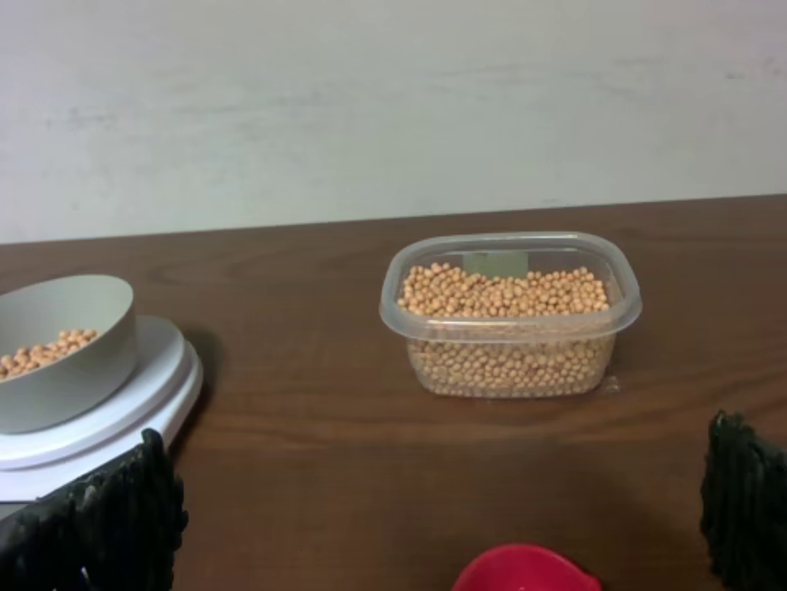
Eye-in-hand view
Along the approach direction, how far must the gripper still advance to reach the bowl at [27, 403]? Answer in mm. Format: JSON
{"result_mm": 161}

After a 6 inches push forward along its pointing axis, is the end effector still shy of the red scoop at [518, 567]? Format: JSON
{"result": false}

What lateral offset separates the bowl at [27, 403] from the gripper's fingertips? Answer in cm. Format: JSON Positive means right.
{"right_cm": -21.8}

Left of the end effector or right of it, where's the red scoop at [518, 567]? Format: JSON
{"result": "right"}

